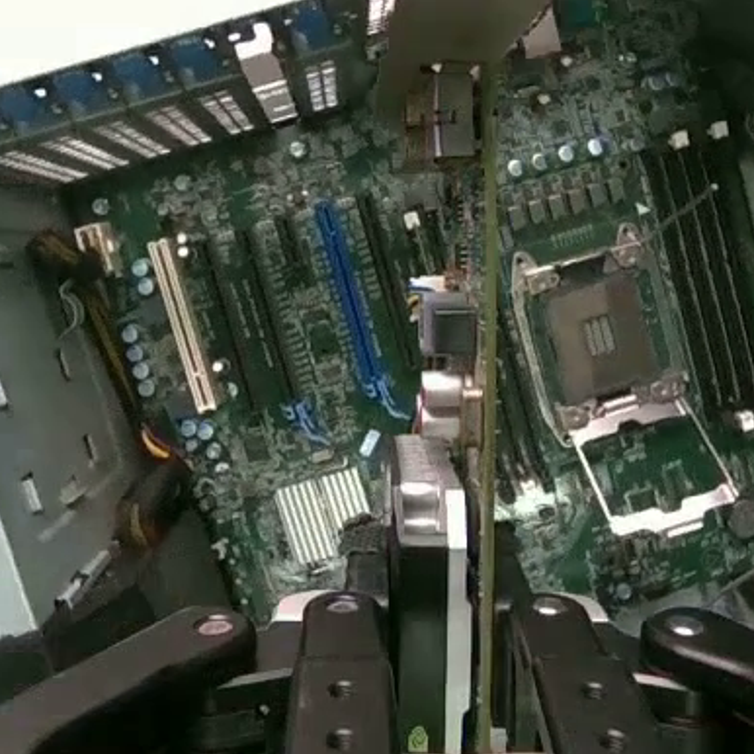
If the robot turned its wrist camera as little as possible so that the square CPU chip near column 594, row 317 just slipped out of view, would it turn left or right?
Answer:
Left
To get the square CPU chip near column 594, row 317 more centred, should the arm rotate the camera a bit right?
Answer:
Yes
